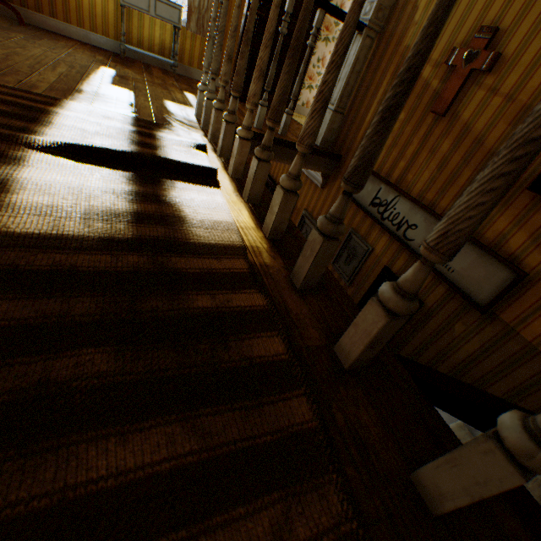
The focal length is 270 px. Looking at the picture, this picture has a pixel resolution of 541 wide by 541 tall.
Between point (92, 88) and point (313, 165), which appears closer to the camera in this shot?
point (92, 88)

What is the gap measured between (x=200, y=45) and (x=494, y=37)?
441 cm

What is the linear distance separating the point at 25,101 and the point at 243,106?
3245 millimetres

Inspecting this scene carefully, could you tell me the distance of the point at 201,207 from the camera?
4.04 feet

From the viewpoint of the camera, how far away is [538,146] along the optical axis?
45 centimetres

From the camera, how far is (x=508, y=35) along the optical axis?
2.03 metres

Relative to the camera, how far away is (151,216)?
41.3 inches

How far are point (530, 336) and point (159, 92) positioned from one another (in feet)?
13.5

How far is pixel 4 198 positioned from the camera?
0.87 metres

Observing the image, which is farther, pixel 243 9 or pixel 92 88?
pixel 243 9

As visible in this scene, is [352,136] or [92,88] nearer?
[92,88]

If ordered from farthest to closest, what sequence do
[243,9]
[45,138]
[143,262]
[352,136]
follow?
[243,9]
[352,136]
[45,138]
[143,262]

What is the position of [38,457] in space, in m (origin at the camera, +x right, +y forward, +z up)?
(-0.36, 0.42, -0.29)

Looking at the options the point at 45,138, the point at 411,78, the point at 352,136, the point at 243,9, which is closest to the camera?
the point at 411,78

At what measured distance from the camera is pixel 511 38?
2.01m

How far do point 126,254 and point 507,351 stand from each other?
102 inches

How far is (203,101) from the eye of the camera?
2555 millimetres

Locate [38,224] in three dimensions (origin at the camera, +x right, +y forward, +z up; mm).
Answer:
(-708, 825, 141)

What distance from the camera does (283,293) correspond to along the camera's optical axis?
98 centimetres

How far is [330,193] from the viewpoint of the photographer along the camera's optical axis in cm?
379

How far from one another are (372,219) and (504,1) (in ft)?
6.20

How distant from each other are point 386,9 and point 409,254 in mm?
2591

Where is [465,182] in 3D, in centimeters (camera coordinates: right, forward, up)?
(164, 228, 74)
